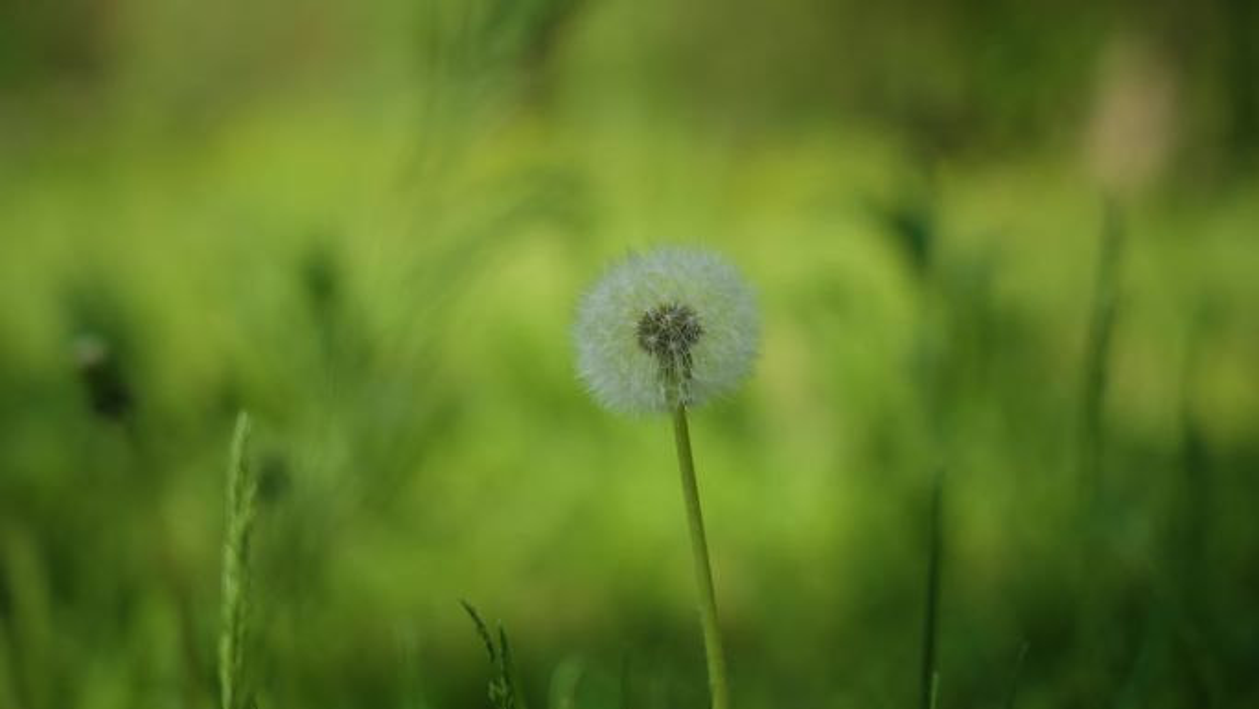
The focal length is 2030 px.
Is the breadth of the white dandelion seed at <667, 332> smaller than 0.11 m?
yes
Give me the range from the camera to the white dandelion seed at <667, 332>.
about 47.0 cm
